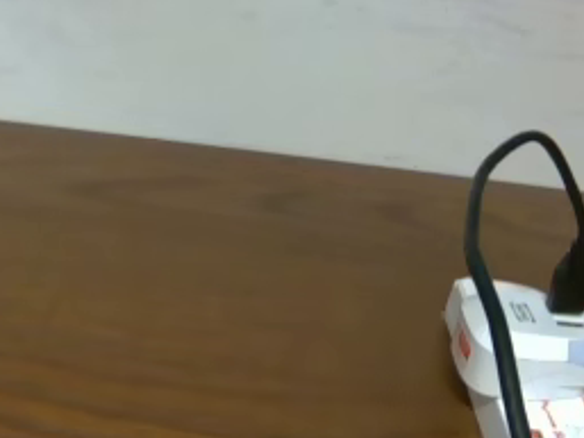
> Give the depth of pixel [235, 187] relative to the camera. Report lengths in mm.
539 millimeters.
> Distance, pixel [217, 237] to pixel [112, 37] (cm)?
20.6 centimeters.
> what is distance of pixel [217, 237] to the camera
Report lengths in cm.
47.7 centimeters.
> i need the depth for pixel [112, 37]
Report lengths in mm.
576 millimeters.
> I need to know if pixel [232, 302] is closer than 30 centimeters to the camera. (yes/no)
No.
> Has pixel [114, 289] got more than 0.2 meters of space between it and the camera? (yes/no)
Yes.
